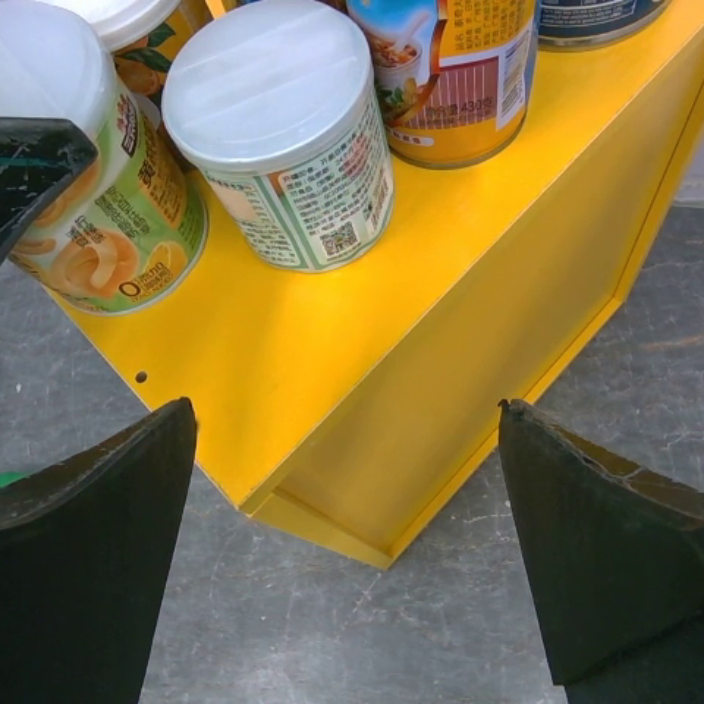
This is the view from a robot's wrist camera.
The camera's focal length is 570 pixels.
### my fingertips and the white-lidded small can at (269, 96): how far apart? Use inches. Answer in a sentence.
The straight-line distance between the gripper tips and the white-lidded small can at (269, 96) is 3.9 inches.

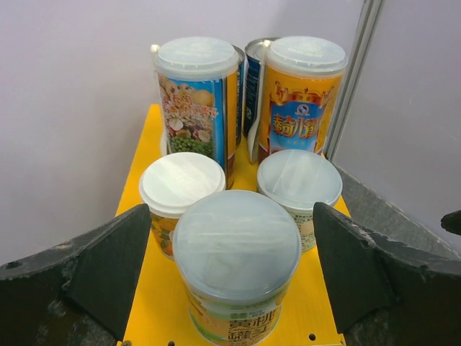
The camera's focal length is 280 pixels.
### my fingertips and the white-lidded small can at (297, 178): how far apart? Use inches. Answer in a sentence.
The straight-line distance between the gripper tips and the white-lidded small can at (297, 178) is 3.6 inches.

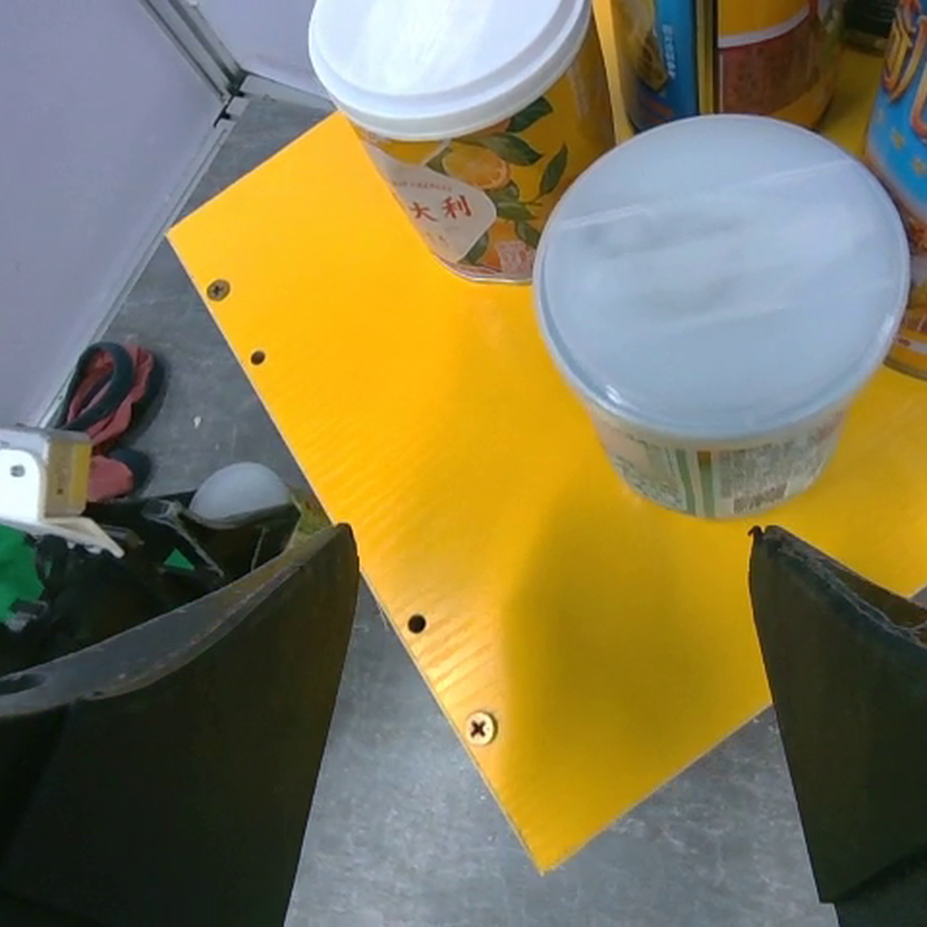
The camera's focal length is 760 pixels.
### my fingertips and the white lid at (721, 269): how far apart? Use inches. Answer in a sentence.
The straight-line distance between the gripper tips and the white lid at (721, 269) is 2.4 inches.

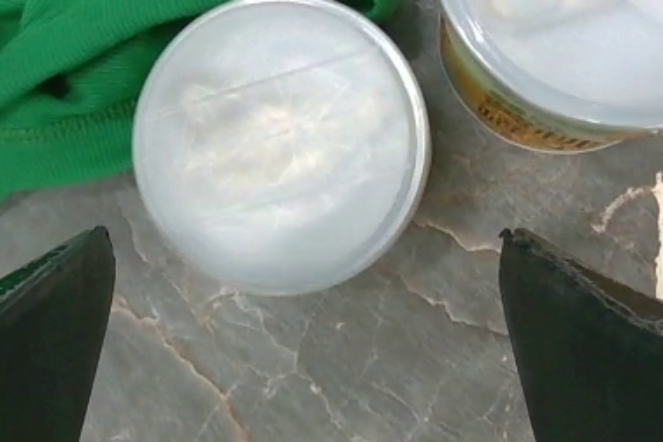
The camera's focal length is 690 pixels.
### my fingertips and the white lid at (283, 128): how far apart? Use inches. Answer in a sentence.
The straight-line distance between the gripper tips and the white lid at (283, 128) is 1.1 inches.

